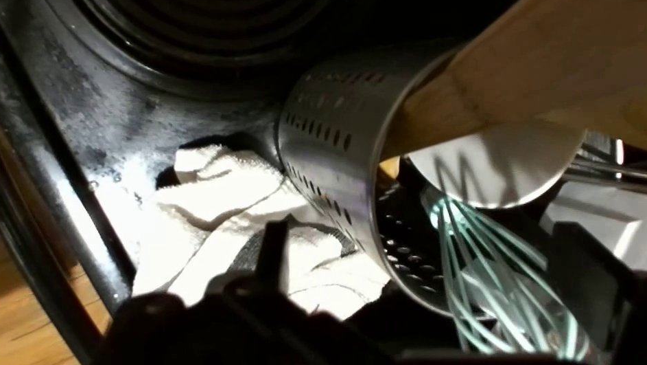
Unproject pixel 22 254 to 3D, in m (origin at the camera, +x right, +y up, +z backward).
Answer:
(-0.236, -0.057, -0.395)

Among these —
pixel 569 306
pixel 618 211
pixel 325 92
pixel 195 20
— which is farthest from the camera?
pixel 195 20

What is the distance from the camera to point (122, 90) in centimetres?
32.6

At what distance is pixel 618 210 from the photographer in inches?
8.62

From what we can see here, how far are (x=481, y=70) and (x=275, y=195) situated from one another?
0.675 ft

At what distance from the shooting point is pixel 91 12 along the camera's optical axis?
0.308 meters

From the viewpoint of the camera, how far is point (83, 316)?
1.402ft

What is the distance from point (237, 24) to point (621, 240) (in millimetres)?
251

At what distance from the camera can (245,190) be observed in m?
0.326

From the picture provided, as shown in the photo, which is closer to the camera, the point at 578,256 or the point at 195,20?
the point at 578,256

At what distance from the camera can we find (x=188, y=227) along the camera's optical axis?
12.36 inches

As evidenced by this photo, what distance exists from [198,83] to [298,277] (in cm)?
14.3

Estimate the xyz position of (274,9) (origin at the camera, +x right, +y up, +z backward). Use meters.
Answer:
(-0.033, 0.114, -0.333)

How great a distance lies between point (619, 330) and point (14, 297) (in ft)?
4.527

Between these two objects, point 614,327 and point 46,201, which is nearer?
point 614,327

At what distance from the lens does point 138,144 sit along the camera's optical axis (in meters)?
0.336

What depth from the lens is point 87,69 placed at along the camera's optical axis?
0.318 meters

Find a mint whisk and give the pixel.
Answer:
[499,273]
